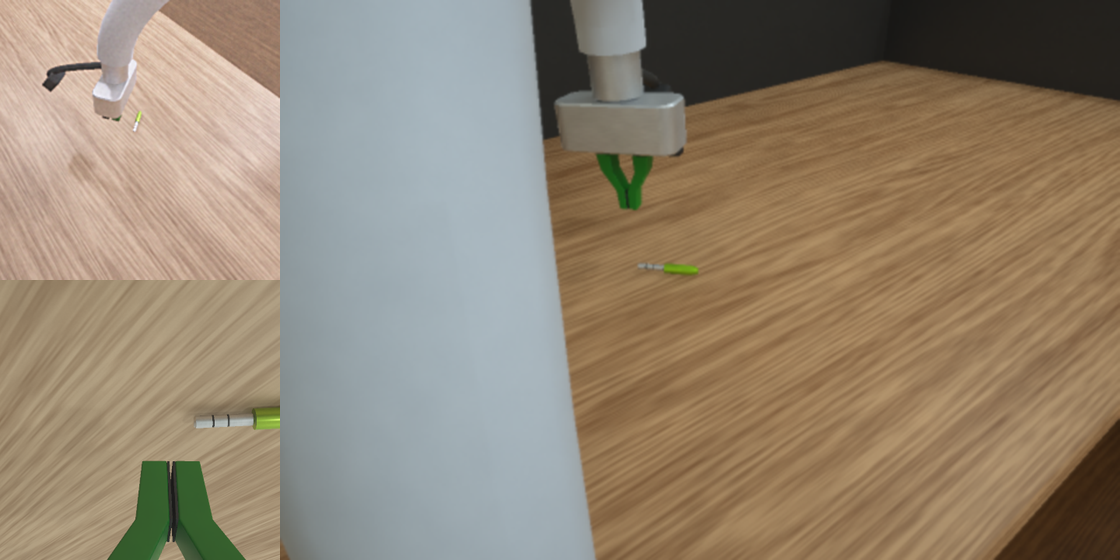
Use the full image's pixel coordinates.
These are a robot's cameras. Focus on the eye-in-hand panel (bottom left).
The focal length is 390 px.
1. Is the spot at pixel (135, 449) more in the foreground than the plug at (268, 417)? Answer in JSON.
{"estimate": false}
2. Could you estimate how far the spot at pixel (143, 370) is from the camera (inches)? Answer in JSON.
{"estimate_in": 6.9}
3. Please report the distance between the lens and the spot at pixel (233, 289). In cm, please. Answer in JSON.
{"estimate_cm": 14.5}
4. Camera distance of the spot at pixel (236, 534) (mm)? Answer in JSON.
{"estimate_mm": 324}
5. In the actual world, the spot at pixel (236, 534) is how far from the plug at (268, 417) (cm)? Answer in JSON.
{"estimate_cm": 16.5}
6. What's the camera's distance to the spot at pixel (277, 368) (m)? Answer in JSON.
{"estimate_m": 0.176}
